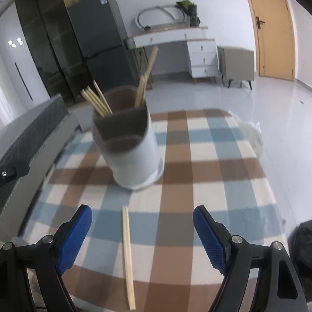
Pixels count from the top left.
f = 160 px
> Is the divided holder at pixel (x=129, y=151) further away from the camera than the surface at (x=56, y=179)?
nope
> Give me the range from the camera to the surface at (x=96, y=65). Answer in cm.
The z-distance from the camera to the surface at (x=96, y=65) is 153 cm.
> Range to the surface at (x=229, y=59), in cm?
In this image, the depth of the surface at (x=229, y=59) is roughly 131 cm.
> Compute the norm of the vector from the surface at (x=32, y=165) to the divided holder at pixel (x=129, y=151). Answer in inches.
The vector from the surface at (x=32, y=165) to the divided holder at pixel (x=129, y=151) has a length of 32 in.
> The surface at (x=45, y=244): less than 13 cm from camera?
yep
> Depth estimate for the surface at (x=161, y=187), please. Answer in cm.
From where the picture was taken, the surface at (x=161, y=187) is about 32 cm away.
